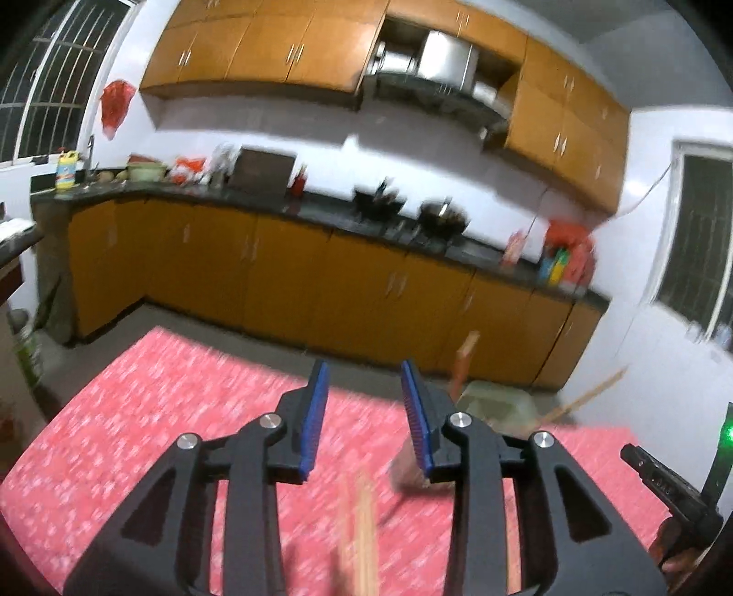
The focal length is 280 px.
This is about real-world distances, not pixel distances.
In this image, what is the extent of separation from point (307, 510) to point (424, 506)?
14.6 centimetres

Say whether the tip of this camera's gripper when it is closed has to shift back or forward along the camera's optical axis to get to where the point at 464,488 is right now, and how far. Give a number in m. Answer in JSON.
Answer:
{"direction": "back", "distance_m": 0.075}

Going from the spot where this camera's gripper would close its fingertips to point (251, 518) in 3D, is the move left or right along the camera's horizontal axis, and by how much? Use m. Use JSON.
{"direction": "left", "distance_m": 0.026}

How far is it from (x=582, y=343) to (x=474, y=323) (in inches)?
38.47

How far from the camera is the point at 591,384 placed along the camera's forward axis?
1.44 m

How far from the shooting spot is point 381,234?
133.6 centimetres

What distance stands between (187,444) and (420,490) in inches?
12.75

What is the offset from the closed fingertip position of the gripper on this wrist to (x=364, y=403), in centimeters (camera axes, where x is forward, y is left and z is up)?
(30.9, 0.1, -13.6)

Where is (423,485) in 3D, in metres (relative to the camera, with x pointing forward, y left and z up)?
(0.285, -0.072, -0.227)

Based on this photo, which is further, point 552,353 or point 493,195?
point 493,195

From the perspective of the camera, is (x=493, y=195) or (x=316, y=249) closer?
(x=316, y=249)

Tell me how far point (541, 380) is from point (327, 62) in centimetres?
245.9

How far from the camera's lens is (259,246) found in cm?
133.0

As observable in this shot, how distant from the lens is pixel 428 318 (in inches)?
58.48

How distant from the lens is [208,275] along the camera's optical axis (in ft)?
4.53

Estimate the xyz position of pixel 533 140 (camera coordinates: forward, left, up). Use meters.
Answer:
(1.294, -1.031, 0.971)

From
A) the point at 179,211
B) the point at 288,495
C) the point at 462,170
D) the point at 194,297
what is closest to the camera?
the point at 288,495

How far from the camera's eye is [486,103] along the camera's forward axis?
1.17 meters

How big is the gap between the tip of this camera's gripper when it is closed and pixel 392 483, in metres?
0.26

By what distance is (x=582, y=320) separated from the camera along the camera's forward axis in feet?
4.93

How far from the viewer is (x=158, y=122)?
148.6 centimetres

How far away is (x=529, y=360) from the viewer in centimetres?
160.7

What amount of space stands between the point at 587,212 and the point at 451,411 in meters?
2.64

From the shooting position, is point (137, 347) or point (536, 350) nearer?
point (137, 347)

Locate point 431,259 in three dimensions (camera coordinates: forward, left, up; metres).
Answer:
(1.369, -0.328, 0.197)

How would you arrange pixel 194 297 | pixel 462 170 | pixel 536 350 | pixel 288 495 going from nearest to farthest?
1. pixel 288 495
2. pixel 194 297
3. pixel 536 350
4. pixel 462 170

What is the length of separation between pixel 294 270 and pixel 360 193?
55.0 centimetres
